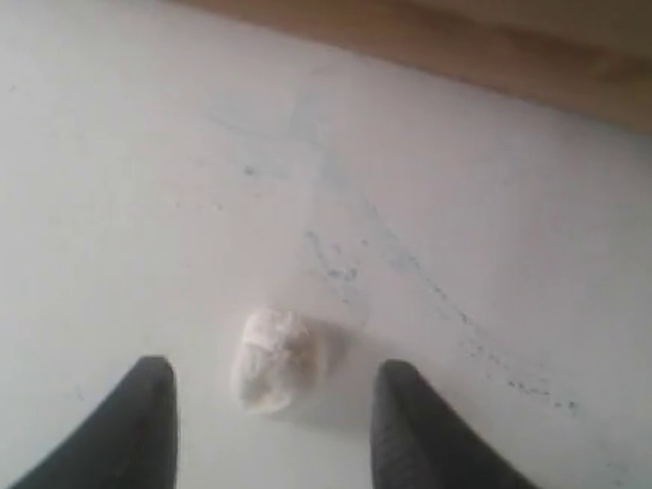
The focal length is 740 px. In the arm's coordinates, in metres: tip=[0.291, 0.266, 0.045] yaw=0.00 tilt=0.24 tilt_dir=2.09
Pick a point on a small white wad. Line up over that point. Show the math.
Small white wad: pixel (275, 358)
Going straight down, the gripper lands at: (288, 349)
Error right in the image: about -0.002 m
Error up in the image: about -0.002 m
Image right, in the arm's axes = (cos(yaw), sin(yaw)) = (cos(0.00), sin(0.00)) = (1.000, 0.000)
Image up, in the arm's axes = (-sin(yaw), cos(yaw)) = (0.000, 1.000)
Move = error right * image right + error up * image up = -0.002 * (1.000, 0.000) + (-0.002) * (0.000, 1.000) = (-0.002, -0.002) m
Goal = tip + move = (0.291, 0.266) + (-0.002, -0.002) = (0.289, 0.264) m
Distance to move = sqrt((-0.002)^2 + (-0.002)^2) = 0.003 m
Already lined up (within 0.02 m)? 0.003 < 0.02, so yes
